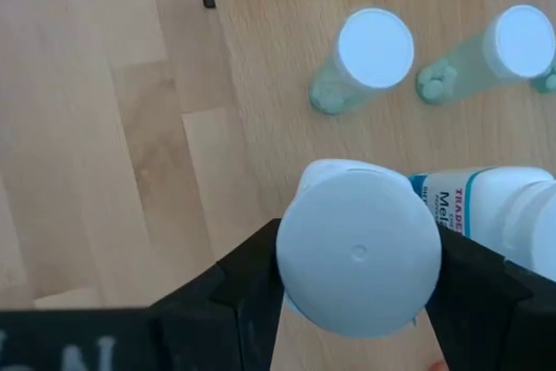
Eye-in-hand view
the white cap at (520, 40) approach depth from the jaw tips: 3.9 cm
required lateral move for the white bottle at (548, 222): Right
the white bottle at (548, 222) camera range: 10.0 cm
lateral move to align with the white cap at (520, 40): Right by 6.4 cm
